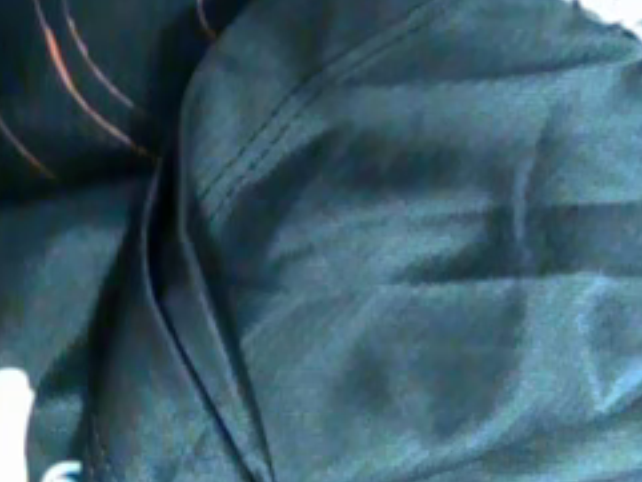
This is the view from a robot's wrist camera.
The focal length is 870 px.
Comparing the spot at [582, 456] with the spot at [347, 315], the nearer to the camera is the spot at [347, 315].
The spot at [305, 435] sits 5.7 inches from the camera.
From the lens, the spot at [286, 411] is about 5.6 inches away.
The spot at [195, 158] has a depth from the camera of 5.2 inches.
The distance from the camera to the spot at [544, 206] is 6.0 inches.
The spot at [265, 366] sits 5.5 inches from the camera.
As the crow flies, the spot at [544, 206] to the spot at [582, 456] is 1.9 inches.
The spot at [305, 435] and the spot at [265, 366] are 0.5 inches apart.
